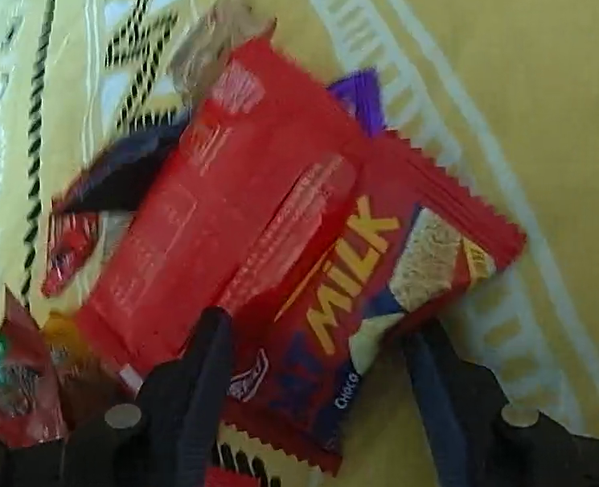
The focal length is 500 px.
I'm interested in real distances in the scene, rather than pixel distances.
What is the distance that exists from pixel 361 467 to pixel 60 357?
4.33 inches

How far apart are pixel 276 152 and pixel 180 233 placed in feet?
0.126

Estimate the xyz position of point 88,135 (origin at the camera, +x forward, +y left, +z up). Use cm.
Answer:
(27.1, 12.6, 6.2)

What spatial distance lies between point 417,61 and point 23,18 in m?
0.512

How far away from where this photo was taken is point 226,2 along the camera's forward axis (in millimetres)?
196

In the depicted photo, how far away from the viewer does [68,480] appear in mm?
63

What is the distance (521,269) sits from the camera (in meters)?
0.102

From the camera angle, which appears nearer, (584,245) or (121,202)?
(584,245)

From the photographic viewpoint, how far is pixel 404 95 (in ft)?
0.434

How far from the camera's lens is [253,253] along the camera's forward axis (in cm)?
12.7

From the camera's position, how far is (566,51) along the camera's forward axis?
0.337 ft

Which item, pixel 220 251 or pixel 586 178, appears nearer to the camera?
pixel 586 178

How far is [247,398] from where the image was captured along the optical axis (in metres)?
0.127

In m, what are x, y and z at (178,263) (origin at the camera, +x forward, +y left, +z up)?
(0.141, 0.035, -0.006)

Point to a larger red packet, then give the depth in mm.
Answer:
(225,217), 133 mm

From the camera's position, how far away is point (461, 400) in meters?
0.083

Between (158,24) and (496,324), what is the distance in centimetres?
23.4

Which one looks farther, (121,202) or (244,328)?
(121,202)
